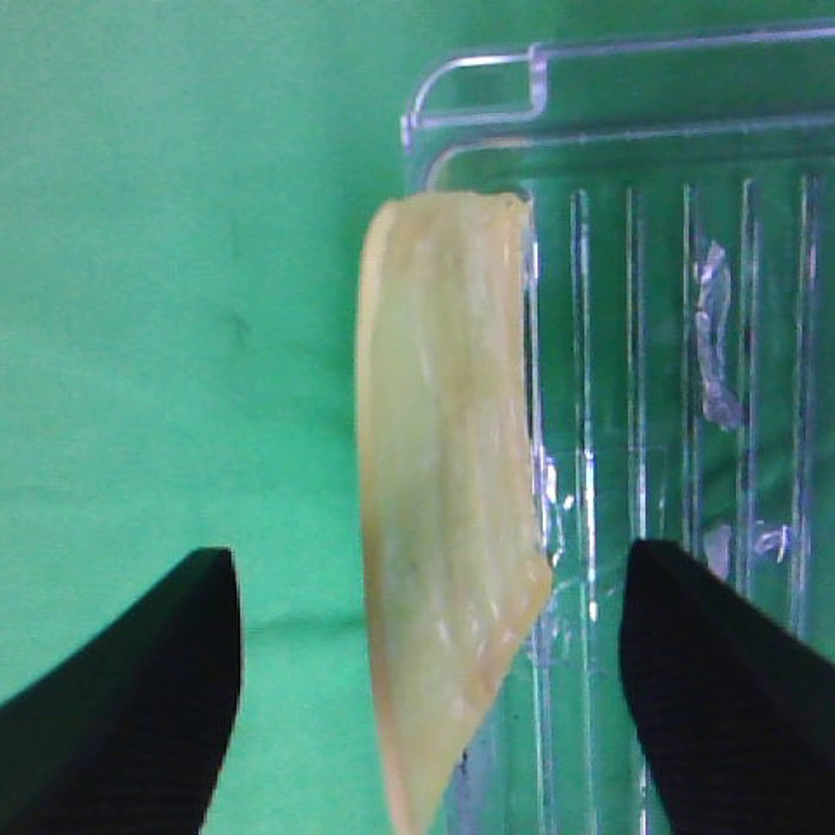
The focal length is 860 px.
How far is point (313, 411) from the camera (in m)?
0.191
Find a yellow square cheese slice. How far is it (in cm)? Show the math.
Pixel: (447, 437)
Edges: (439, 191), (466, 747)
Apparent size = sqrt((466 - 439)**2 + (747 - 191)**2) = 557 px
Actual size ~ 8.8 cm
Distance from the camera = focal length * actual size / apparent size = 860 * 8.8 / 557 = 13.6 cm
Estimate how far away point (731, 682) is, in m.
0.085
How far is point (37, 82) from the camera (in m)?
0.183
